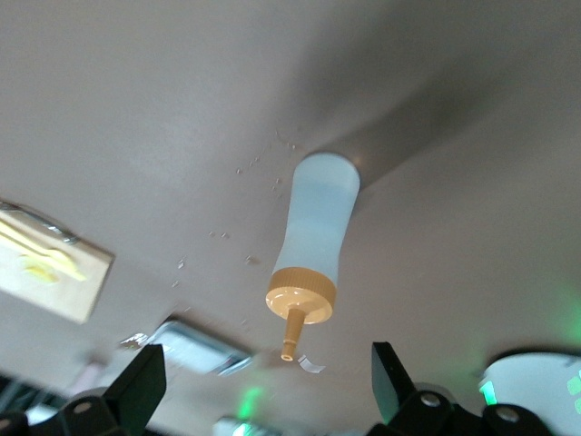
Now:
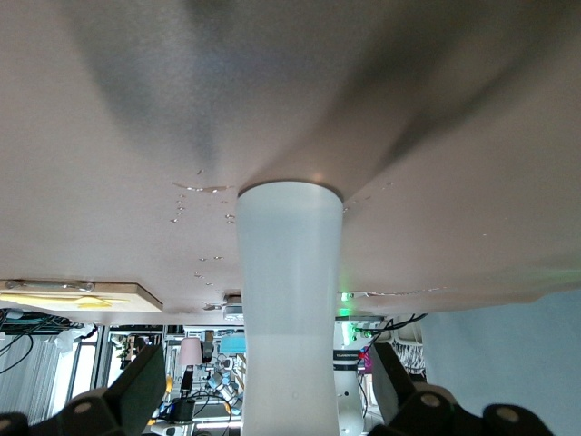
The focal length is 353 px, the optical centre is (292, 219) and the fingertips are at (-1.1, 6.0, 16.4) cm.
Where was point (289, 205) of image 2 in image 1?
[333, 177]
